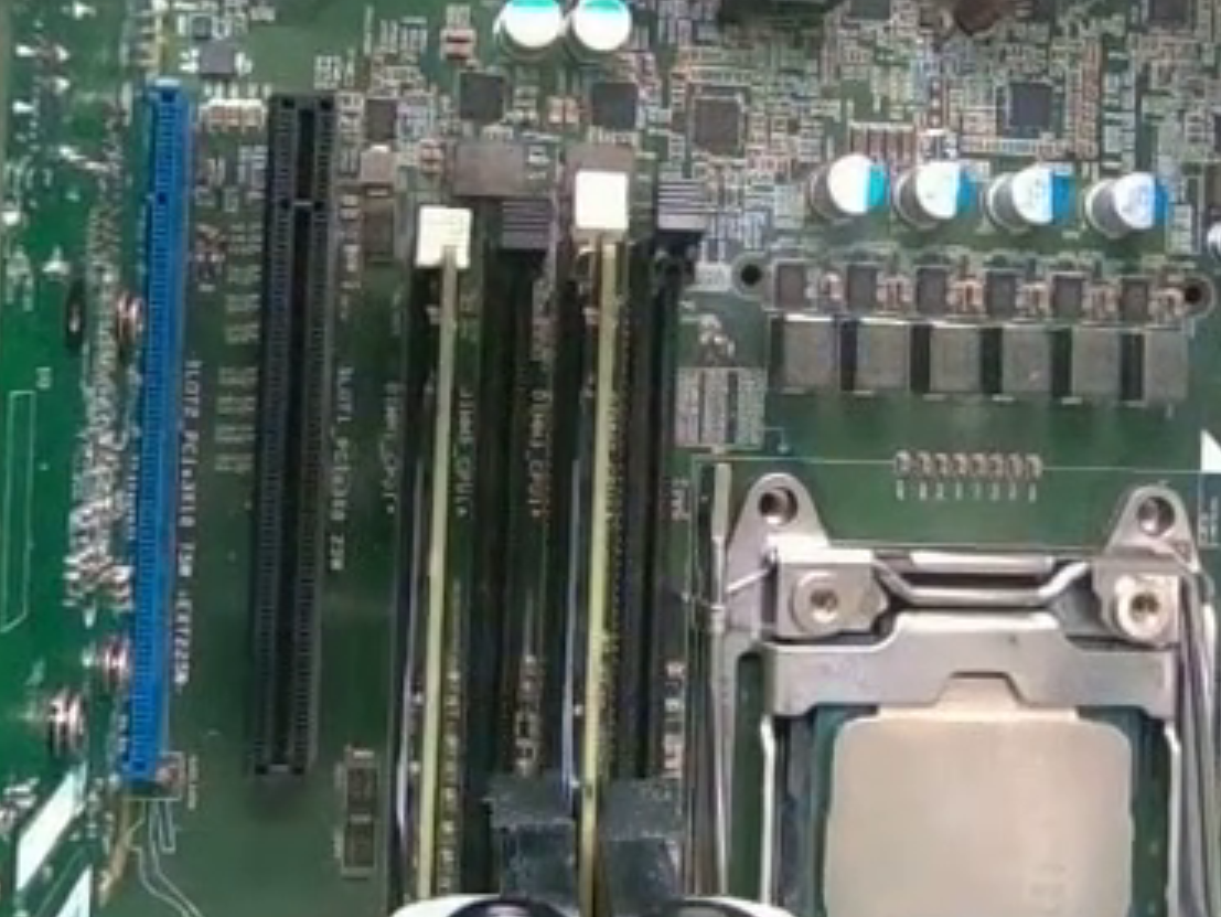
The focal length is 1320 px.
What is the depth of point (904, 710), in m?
0.180
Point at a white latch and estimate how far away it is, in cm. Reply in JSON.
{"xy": [603, 206], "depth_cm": 16.7}
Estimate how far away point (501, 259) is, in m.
0.170
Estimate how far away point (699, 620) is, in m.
0.182
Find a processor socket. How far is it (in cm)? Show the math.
Location: (967, 792)
Edge pixels: (709, 735), (1215, 749)
Size in pixels = sqrt((1215 - 709)^2 + (749 - 735)^2) = 506 px
True size: about 7.4 cm
Depth = focal length * true size / size in pixels = 1320 * 7.4 / 506 = 19.3 cm
